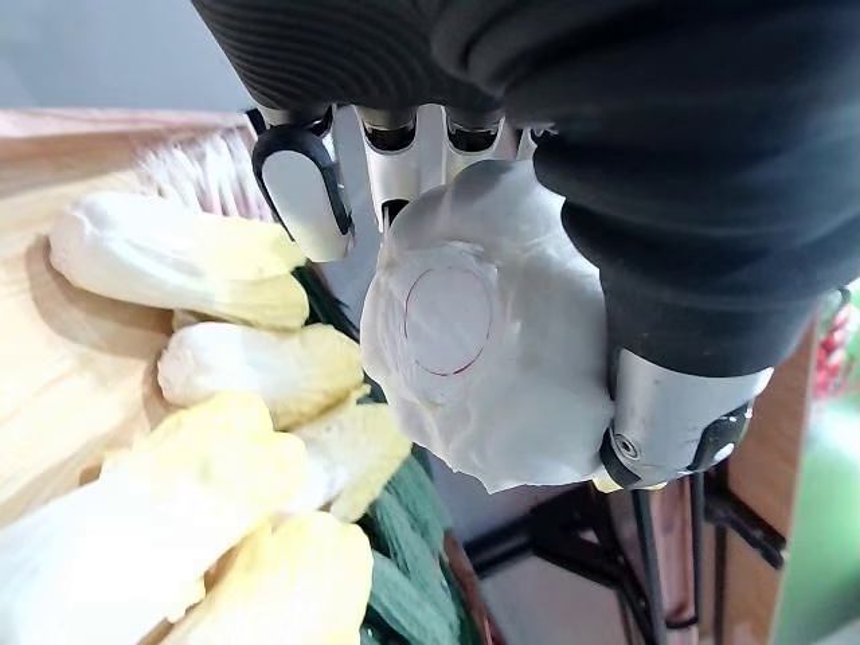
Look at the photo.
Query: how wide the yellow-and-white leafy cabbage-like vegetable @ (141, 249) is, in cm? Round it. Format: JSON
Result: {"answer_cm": 7}
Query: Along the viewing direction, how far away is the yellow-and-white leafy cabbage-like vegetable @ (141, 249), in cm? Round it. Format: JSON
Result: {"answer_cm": 25}
